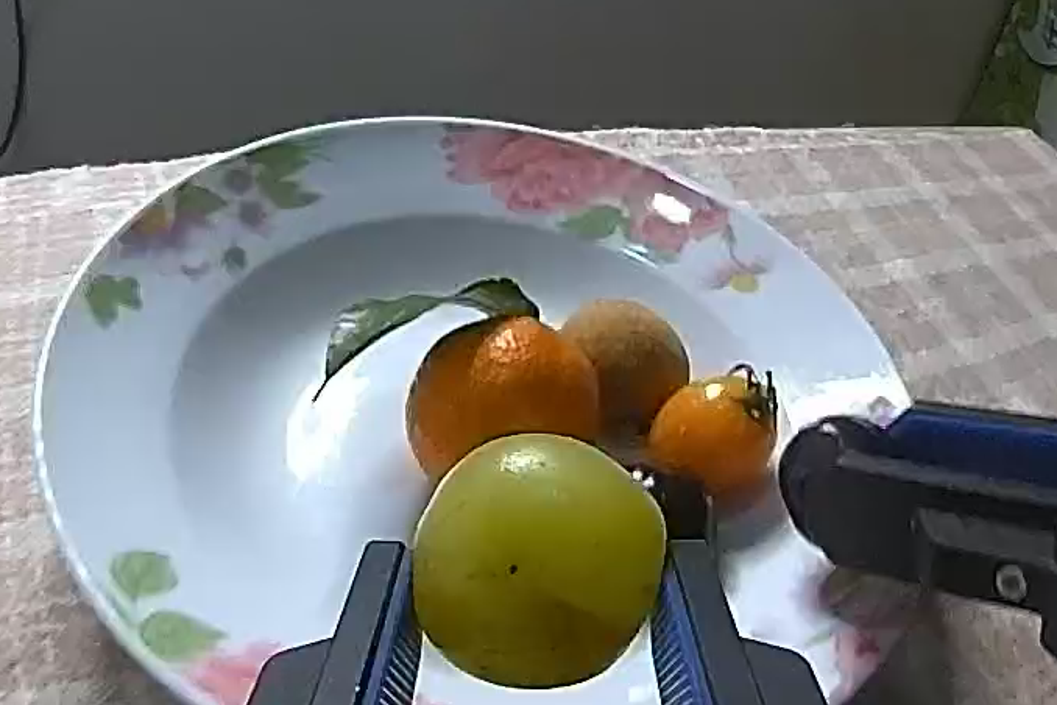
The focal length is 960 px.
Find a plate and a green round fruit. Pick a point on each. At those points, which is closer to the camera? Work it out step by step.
Plate: pixel (212, 499), depth ~ 16.7 cm
Green round fruit: pixel (541, 549), depth ~ 10.5 cm
Depths: 10.5 < 16.7
Closer to the camera: green round fruit
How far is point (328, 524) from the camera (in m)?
0.180
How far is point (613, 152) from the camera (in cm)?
24.6
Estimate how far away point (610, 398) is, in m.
0.198
